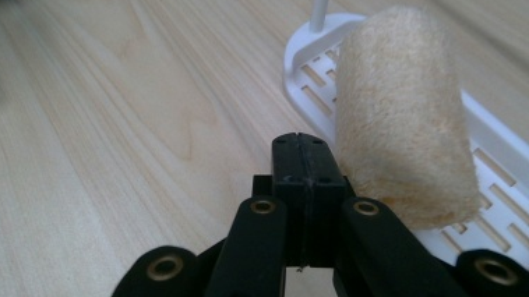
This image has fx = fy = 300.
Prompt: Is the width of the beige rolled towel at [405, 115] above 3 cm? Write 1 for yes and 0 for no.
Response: 1

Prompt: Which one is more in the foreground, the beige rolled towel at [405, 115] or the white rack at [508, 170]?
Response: The beige rolled towel.

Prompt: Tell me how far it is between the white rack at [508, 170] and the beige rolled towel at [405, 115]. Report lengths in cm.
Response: 7.9 cm.

